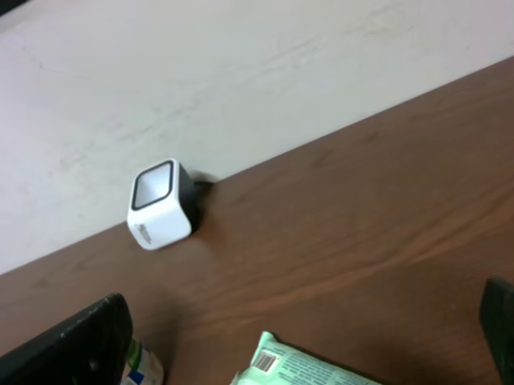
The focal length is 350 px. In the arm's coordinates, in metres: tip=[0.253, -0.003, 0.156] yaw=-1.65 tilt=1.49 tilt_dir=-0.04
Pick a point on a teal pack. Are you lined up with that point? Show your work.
Teal pack: at (282, 367)
Spot straight below the gripper: below the picture
Offset right in the picture ≈ -0.072 m
Offset up in the picture ≈ 0.089 m
Picture right, in the arm's axes = (cos(yaw), sin(yaw)) = (cos(-1.65), sin(-1.65)) = (-0.079, -0.997)
Picture up, in the arm's axes = (-sin(yaw), cos(yaw)) = (0.997, -0.079)
Move = offset right × picture right + offset up × picture up = -0.072 × (-0.079, -0.997) + 0.089 × (0.997, -0.079) = (0.094, 0.065) m
Target = tip + move = (0.253, -0.003) + (0.094, 0.065) = (0.347, 0.062) m
Length of the move = √(0.094² + 0.065²) = 0.114 m
Lined up (within 0.02 m)? 0.114 ≥ 0.02, so no
